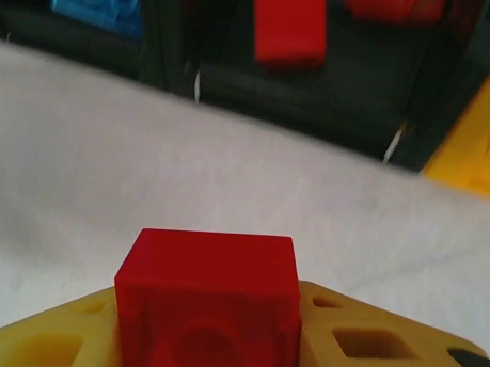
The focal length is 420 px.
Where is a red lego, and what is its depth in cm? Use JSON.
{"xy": [209, 302], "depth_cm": 7.3}
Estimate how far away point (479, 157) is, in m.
0.156
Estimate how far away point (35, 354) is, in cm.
6.9
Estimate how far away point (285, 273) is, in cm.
7.6
